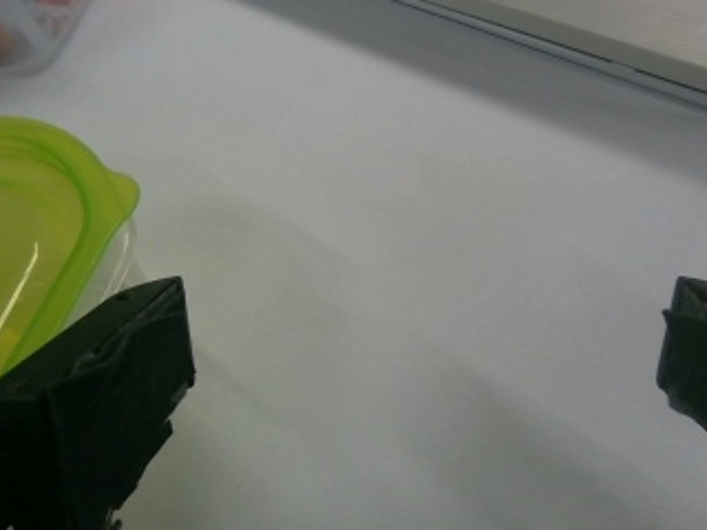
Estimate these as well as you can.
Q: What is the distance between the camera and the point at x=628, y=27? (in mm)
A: Close to 191 millimetres.
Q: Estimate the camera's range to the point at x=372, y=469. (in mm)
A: The depth is 134 millimetres.
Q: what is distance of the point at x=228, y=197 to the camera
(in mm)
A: The depth is 195 millimetres.
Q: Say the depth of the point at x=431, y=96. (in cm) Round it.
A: About 21 centimetres.
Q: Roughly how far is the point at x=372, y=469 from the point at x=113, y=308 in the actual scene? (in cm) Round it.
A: 9 centimetres or so.
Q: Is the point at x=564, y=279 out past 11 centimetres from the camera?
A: Yes
